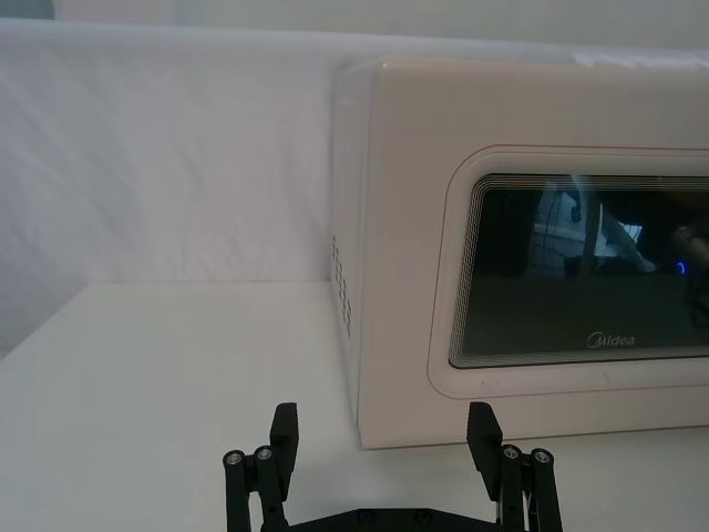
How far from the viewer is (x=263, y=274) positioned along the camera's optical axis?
1.859 feet

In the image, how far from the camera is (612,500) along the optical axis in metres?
0.268

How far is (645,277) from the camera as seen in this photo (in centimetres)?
27.3

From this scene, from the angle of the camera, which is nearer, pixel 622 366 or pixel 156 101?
pixel 622 366

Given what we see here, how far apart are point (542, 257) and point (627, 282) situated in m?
0.064

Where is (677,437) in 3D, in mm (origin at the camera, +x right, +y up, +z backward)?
(234, -126, -319)

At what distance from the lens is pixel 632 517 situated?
25.8cm

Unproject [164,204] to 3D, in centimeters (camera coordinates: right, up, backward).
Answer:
(-23.0, 7.3, -51.8)

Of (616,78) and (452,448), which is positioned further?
(452,448)

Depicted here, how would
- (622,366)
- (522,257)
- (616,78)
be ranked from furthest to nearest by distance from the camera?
(622,366)
(522,257)
(616,78)

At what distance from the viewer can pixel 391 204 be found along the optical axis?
0.741 ft

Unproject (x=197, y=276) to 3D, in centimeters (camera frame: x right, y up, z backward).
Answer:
(-20.4, -1.3, -55.7)

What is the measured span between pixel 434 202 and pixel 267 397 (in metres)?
0.228

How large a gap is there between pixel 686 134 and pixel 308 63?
1.201 feet

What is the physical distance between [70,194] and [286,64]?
28.9 cm

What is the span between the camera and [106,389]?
0.359 metres

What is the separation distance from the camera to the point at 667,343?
294mm

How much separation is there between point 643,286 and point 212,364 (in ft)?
1.134

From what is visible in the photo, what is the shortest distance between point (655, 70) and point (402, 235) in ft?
0.489

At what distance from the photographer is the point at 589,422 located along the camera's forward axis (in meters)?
0.307

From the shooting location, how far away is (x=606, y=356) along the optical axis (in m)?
0.292

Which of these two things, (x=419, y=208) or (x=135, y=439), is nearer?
(x=419, y=208)

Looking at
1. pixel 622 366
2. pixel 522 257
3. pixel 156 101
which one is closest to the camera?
pixel 522 257
